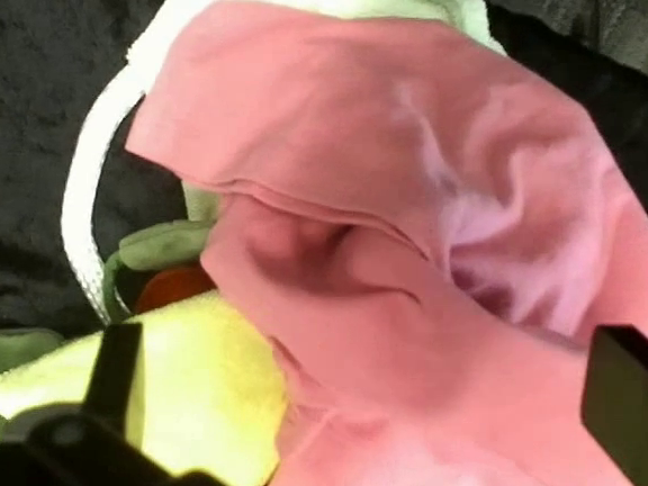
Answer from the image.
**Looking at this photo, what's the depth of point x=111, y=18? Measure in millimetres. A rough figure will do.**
350 mm

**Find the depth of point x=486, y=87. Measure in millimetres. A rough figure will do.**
299 mm

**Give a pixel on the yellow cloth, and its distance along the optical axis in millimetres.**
x=215, y=380, 271 mm

